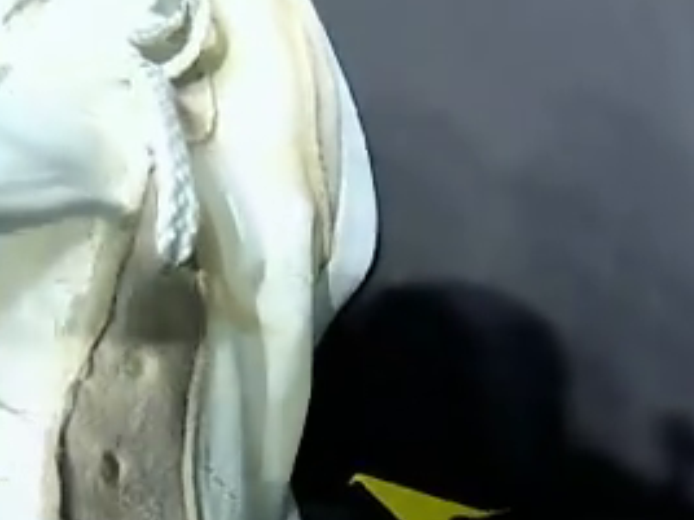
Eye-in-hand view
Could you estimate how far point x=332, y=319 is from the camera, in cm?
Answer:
16.3 cm
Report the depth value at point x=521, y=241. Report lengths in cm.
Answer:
16.1 cm
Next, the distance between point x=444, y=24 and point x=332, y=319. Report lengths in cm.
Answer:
10.2 cm
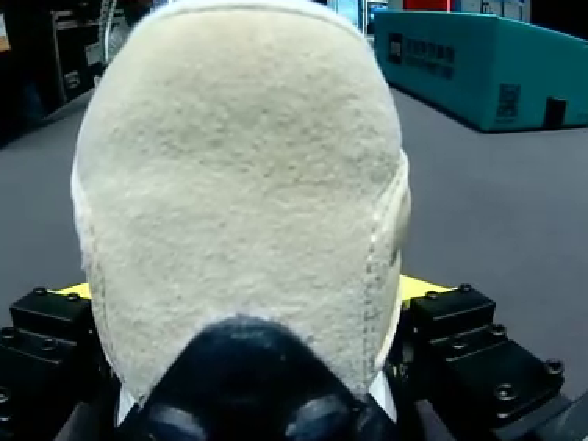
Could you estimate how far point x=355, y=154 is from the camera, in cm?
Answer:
5.8 cm
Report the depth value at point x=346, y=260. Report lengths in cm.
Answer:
5.9 cm
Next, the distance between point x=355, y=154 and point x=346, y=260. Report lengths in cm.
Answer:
1.9 cm
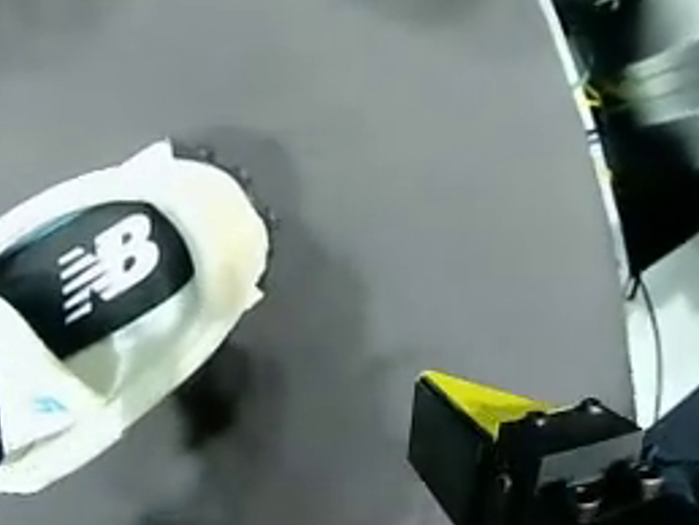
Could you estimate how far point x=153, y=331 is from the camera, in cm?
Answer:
23.6 cm
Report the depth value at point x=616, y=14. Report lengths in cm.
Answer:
66.1 cm
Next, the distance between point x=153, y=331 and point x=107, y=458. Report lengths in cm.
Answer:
9.6 cm
